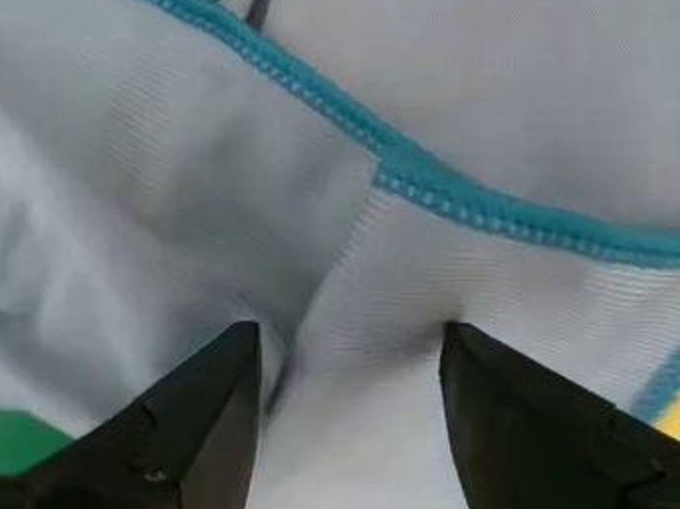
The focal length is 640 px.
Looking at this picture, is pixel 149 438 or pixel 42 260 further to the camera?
pixel 42 260

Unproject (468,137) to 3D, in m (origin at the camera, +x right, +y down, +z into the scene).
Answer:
(0.023, -0.022, 0.120)

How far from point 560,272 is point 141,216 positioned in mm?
76

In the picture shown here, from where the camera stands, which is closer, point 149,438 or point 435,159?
point 149,438

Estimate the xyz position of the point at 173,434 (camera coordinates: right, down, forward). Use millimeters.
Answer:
(-17, 19, 66)

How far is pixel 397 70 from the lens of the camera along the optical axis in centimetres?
12.1

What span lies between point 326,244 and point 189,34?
4.8 centimetres

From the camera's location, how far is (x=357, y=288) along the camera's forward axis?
107mm

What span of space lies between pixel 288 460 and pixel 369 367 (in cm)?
2.5

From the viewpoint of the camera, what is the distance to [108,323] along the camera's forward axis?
0.12 metres

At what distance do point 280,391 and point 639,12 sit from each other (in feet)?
0.30

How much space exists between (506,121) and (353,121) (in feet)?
0.09

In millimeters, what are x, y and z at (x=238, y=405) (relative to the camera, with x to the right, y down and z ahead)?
(-13, 20, 84)

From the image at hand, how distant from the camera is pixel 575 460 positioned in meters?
0.07

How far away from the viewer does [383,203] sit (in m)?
0.10

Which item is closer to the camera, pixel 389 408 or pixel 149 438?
pixel 149 438

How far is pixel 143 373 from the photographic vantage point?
0.399 feet

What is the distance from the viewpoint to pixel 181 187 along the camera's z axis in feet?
0.40

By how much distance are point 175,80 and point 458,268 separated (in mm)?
62

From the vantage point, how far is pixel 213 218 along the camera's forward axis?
0.411 feet

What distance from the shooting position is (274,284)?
128mm
